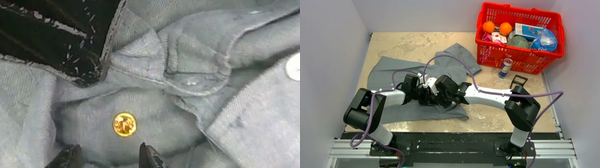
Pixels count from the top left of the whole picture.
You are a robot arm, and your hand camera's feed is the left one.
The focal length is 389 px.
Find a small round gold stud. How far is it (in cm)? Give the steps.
Location: (125, 125)
Edges: (124, 112), (124, 137)
Apparent size = 137 - 112 = 25 px
Physical size ≈ 1.2 cm
Distance from the camera = focal length · physical size / apparent size = 389 · 1.2 / 25 = 18.7 cm
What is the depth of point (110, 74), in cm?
17.5
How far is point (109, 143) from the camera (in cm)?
19.2
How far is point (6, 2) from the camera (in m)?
0.116
